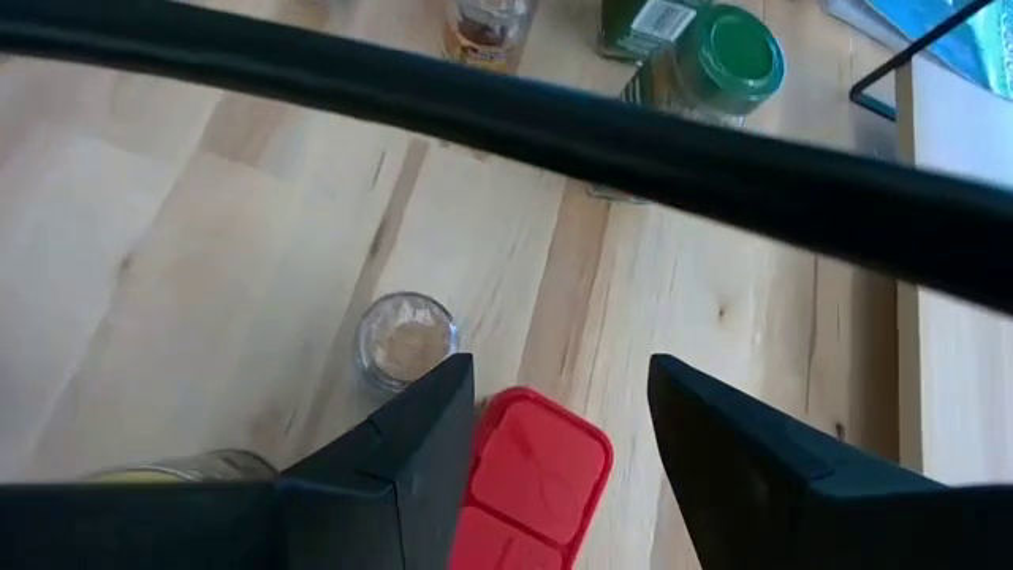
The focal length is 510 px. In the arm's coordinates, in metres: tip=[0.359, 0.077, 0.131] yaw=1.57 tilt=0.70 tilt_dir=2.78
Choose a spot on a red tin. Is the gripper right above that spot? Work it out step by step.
Red tin: pixel (527, 477)
Spot straight below the gripper: (566, 374)
Offset right in the picture ≈ 0.011 m (measured parallel to the ground, though from here the point appears left of the landing spot)
Offset up in the picture ≈ -0.025 m
Picture right, in the arm's axes = (cos(yaw), sin(yaw)) = (cos(1.57), sin(1.57)) = (0.001, 1.000)
Picture up, in the arm's axes = (-sin(yaw), cos(yaw)) = (-1.000, 0.001)
Move = offset right × picture right + offset up × picture up = 0.011 × (0.001, 1.000) + (-0.025) × (-1.000, 0.001) = (0.025, 0.011) m
New position = tip + move = (0.359, 0.077) + (0.025, 0.011) = (0.384, 0.088) m
Distance to move = √(0.025² + 0.011²) = 0.027 m
Lined up (within 0.02 m)? 0.027 ≥ 0.02, so no
